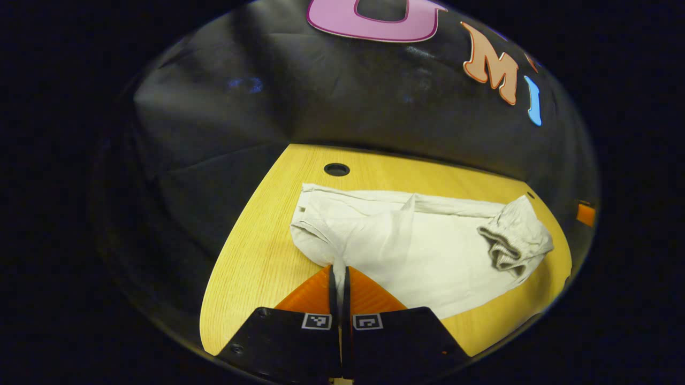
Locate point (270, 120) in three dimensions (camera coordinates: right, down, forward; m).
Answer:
(-0.171, -0.207, 0.349)

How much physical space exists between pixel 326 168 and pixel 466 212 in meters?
0.30

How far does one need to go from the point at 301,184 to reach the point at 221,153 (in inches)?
9.68

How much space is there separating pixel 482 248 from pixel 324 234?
0.25 m

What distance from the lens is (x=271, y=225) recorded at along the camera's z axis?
0.731 feet

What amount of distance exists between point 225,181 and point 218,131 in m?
0.15

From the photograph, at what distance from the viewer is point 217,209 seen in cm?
40.8

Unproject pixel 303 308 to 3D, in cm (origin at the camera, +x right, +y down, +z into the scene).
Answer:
(-2.3, 7.7, 8.1)

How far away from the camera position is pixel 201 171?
0.33m

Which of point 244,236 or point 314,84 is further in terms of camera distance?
point 314,84

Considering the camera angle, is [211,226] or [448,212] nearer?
[448,212]

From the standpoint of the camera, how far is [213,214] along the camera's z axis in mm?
408

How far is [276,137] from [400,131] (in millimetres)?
311

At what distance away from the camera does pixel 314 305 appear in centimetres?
8.5

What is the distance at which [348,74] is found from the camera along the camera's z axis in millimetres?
271

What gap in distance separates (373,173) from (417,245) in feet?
0.68

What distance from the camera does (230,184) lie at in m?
0.40

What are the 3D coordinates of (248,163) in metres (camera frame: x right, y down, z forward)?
(-0.243, -0.097, 0.392)

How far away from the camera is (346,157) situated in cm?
40.8

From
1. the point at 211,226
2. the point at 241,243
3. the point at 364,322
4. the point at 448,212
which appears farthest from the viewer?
the point at 211,226

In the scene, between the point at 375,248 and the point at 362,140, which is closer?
the point at 375,248

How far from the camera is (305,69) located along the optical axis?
258 millimetres

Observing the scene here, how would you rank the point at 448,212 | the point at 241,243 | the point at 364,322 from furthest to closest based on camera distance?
the point at 448,212, the point at 241,243, the point at 364,322
